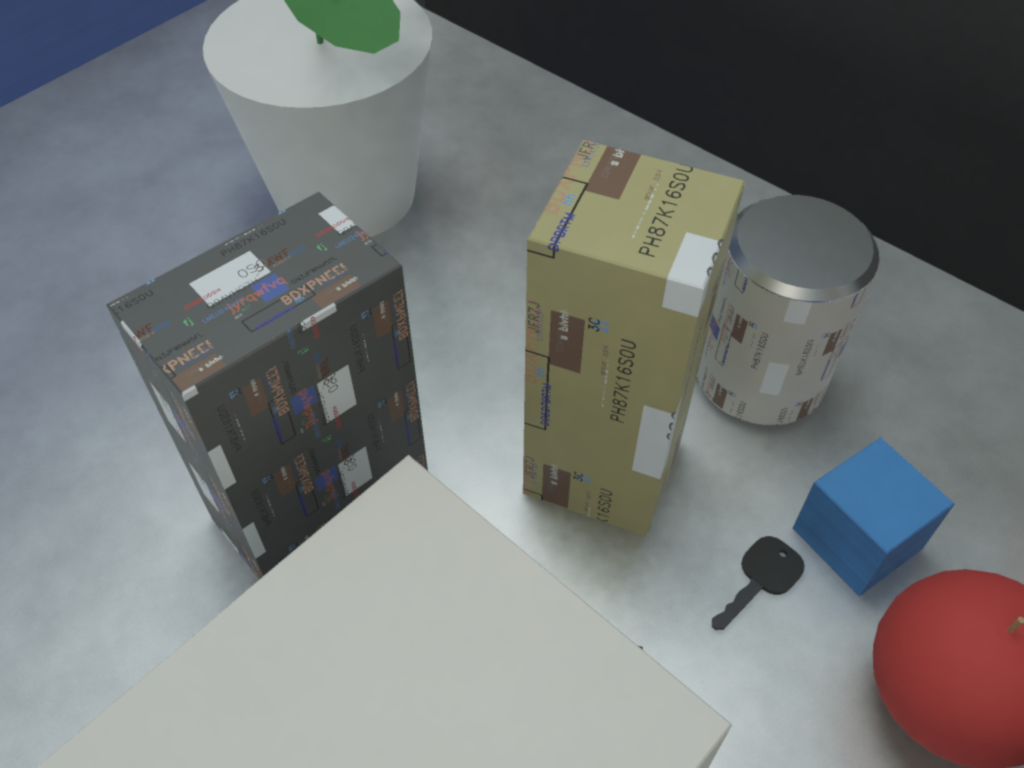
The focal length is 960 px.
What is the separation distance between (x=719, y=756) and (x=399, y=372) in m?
0.223

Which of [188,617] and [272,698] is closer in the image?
[272,698]

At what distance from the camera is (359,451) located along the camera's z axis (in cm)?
44.8

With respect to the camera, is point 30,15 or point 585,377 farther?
point 30,15

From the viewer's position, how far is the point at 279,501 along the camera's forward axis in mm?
429

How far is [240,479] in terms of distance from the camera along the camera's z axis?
39.9 centimetres

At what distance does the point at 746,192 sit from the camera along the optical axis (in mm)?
659

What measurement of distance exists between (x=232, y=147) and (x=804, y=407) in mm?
434

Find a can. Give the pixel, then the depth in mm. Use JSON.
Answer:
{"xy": [785, 307], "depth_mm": 462}

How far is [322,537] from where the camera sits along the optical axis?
396mm

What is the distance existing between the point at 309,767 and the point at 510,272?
349 millimetres

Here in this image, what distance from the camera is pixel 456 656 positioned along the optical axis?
365 millimetres

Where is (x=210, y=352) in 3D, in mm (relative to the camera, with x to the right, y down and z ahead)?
(-112, -12, 356)

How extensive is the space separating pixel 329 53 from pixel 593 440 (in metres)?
0.279

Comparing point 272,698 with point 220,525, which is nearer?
point 272,698

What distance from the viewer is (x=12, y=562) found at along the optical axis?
0.488 m

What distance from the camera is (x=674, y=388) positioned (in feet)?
1.307

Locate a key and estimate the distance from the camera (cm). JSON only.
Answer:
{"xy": [763, 575], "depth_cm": 48.1}

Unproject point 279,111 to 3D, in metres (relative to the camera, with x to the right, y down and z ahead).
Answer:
(-0.127, -0.149, 0.527)
